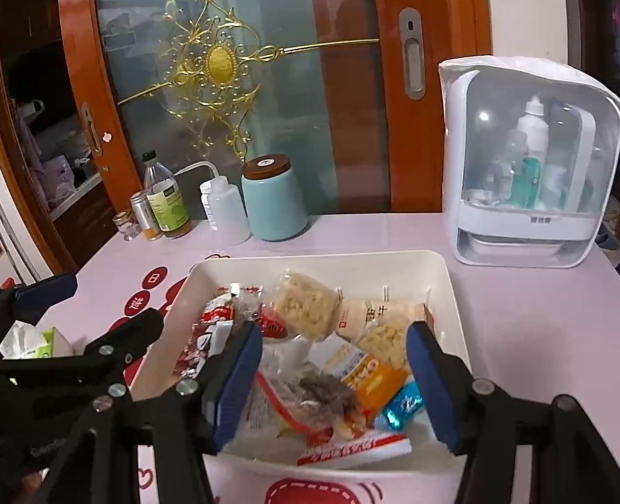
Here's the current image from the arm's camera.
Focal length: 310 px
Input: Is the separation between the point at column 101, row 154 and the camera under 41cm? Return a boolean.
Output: false
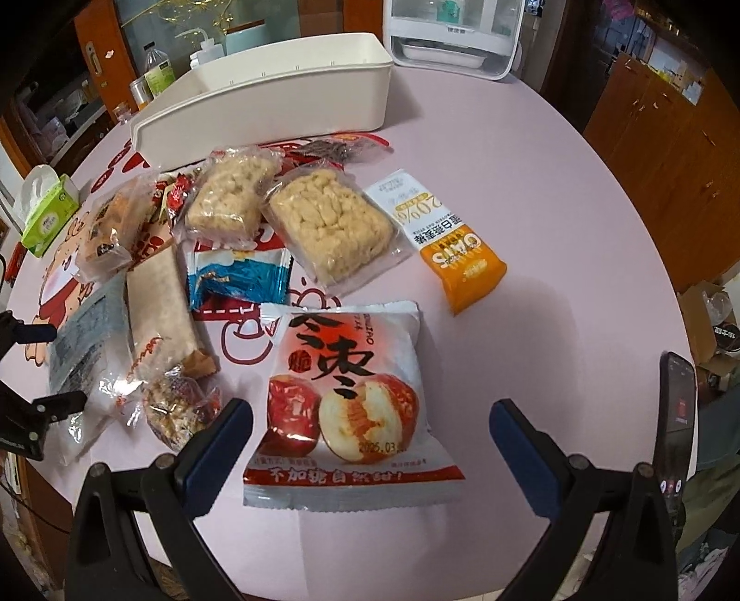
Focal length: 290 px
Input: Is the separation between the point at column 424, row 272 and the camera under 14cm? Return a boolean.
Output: false
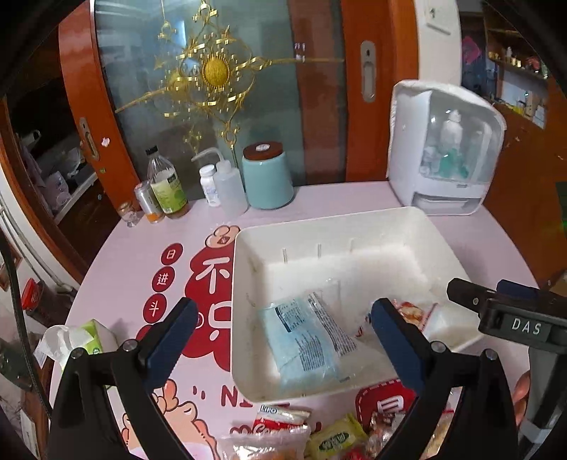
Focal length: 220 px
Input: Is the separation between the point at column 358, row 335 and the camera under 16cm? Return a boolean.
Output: false
